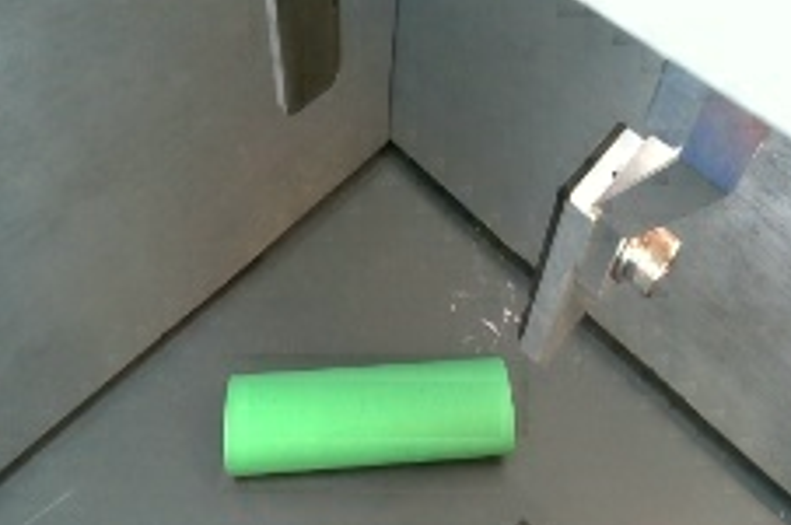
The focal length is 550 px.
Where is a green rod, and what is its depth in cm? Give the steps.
Location: (369, 418)
Edges: (224, 427), (511, 407)
Apparent size = √((511 - 224)² + (427 - 407)²) = 288 px
Real size ≈ 14.8 cm
Depth = focal length · real size / apparent size = 550 · 14.8 / 288 = 28.3 cm
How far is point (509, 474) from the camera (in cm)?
30.0
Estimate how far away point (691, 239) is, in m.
0.311
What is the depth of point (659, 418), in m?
0.316
